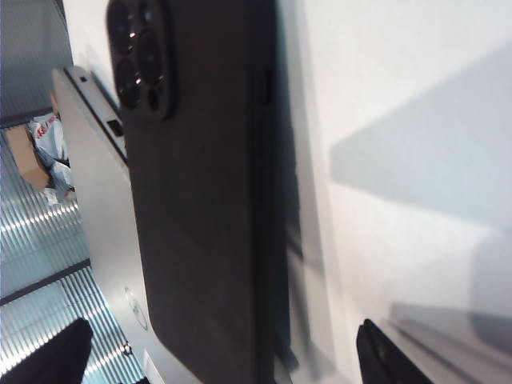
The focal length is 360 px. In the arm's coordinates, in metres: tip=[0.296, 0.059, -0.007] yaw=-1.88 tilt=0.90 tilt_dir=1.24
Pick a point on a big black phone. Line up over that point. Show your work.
Big black phone: at (193, 60)
Spot straight below the gripper: (325, 273)
Offset right in the image ~ -0.051 m
Offset up in the image ~ 0.057 m
Image right, in the arm's axes = (cos(yaw), sin(yaw)) = (cos(-1.88), sin(-1.88)) = (-0.304, -0.953)
Image up, in the arm's axes = (-sin(yaw), cos(yaw)) = (0.953, -0.304)
Move = offset right * image right + offset up * image up = -0.051 * (-0.304, -0.953) + 0.057 * (0.953, -0.304) = (0.070, 0.031) m
Target = tip + move = (0.296, 0.059) + (0.070, 0.031) = (0.366, 0.090) m
Distance to move = sqrt(0.070**2 + 0.031**2) = 0.077 m
Lined up before moving (within 0.02 m)? 0.077 >= 0.02, so no
